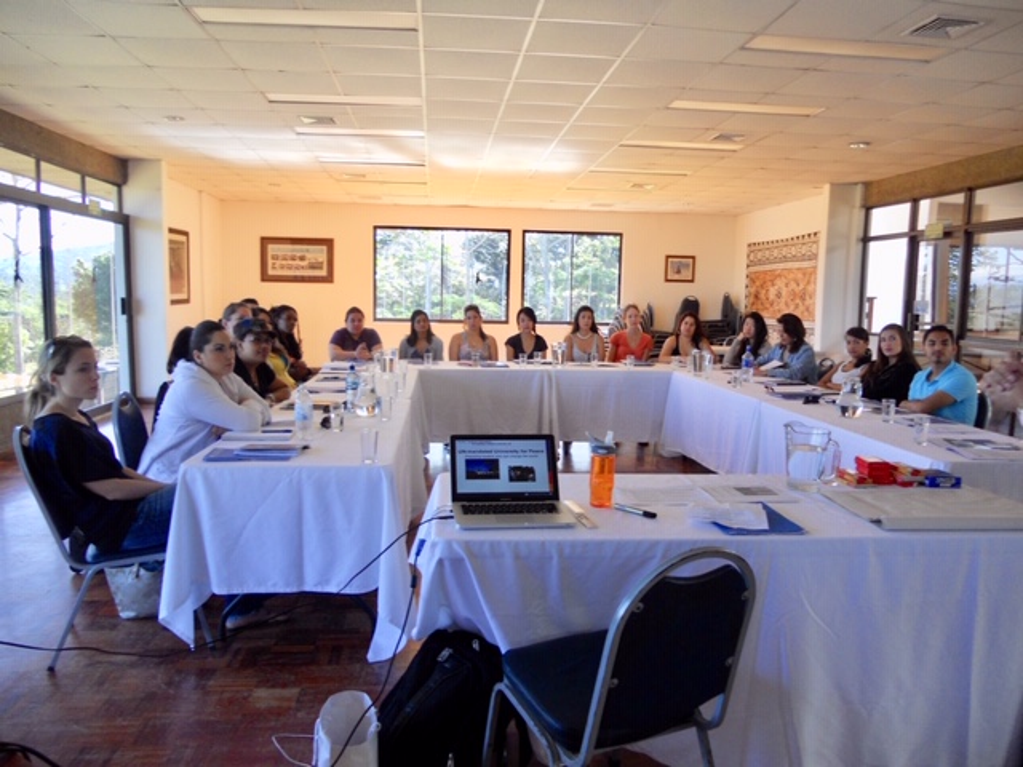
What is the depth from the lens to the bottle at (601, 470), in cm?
239.7
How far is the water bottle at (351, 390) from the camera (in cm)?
427.8
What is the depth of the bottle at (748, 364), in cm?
640.8
